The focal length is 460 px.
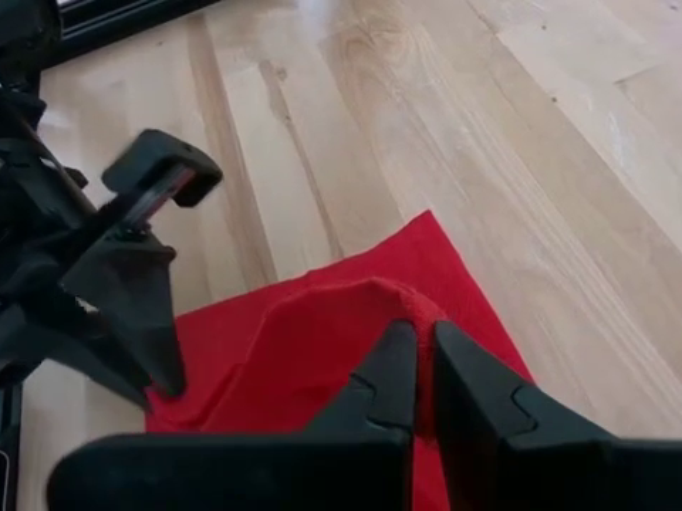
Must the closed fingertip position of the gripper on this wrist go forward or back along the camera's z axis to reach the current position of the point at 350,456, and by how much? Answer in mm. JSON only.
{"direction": "back", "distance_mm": 73}

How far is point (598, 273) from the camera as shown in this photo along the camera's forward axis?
26.1 centimetres

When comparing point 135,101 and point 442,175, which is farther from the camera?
point 135,101

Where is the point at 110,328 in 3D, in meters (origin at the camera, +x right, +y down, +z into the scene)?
(-0.117, 0.037, 0.246)

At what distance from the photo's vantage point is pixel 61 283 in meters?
0.217

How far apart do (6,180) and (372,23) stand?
330 mm

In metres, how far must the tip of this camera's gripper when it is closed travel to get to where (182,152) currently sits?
0.159

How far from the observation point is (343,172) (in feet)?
1.140

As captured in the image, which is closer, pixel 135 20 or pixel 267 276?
pixel 267 276

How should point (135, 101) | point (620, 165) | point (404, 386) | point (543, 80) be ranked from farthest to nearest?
1. point (135, 101)
2. point (543, 80)
3. point (620, 165)
4. point (404, 386)

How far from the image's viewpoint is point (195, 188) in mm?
263

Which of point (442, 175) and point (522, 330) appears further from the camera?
point (442, 175)

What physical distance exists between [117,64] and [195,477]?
0.547 meters

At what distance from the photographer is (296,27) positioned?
1.478ft

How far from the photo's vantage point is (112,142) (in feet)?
1.412

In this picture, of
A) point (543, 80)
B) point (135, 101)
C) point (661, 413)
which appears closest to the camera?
point (661, 413)

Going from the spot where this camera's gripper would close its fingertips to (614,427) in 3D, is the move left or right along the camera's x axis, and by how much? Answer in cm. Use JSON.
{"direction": "right", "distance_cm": 11.9}

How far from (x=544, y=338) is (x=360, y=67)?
0.276 meters

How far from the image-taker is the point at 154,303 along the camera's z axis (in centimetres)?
24.5

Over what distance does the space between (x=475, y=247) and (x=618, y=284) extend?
0.285 feet

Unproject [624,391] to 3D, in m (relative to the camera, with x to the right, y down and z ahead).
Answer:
(0.150, 0.072, 0.228)

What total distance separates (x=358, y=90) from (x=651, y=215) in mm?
242

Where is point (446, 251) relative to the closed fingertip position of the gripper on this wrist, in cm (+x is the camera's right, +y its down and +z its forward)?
(4.8, -2.1, 18.3)

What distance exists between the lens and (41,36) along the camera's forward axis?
25.3 cm

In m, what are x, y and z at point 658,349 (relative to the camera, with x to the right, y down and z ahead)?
(0.172, 0.051, 0.233)

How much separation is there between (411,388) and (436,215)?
0.250m

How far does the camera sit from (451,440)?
0.264ft
